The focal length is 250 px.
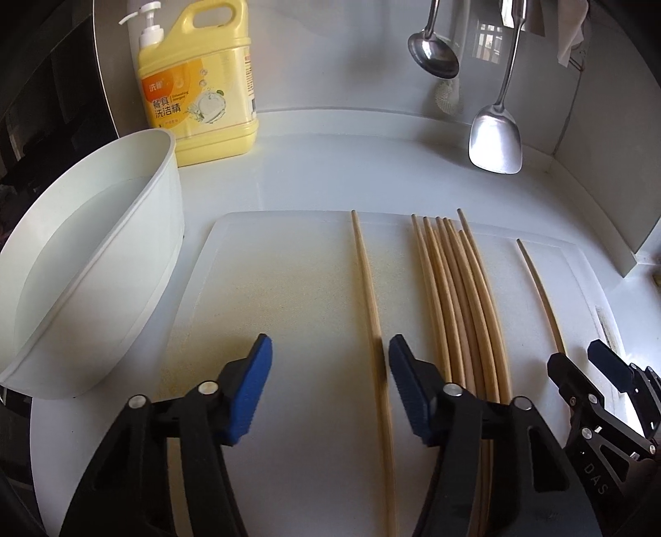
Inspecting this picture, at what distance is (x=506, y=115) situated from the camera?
0.229 m

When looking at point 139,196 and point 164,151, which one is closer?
point 139,196

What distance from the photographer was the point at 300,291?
0.149 meters

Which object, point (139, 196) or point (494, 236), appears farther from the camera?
point (494, 236)

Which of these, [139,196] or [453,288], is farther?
[453,288]

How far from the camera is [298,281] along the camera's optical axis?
0.153 meters

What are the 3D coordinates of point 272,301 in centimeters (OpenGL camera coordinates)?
(-3.4, -1.5, -14.5)

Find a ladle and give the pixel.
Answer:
(434, 54)

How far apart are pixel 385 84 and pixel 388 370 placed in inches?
13.87

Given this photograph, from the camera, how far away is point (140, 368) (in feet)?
0.395

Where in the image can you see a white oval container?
[103, 247]

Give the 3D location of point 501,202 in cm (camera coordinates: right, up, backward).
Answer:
(20.0, 8.6, -23.9)

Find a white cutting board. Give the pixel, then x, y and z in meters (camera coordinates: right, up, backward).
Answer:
[269,289], at (-0.037, -0.008, -0.150)

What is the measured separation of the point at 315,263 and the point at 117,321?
130 mm

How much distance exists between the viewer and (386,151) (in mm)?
291

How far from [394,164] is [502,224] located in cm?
14.0

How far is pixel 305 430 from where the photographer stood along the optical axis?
10.2 cm

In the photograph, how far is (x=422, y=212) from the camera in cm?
21.3

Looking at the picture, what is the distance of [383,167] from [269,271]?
187 mm

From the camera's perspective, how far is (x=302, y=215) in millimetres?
191

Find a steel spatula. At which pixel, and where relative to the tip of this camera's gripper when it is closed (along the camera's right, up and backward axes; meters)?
(495,140), offset (0.218, 0.214, -0.115)

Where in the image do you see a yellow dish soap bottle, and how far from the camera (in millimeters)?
[198, 91], 195 millimeters
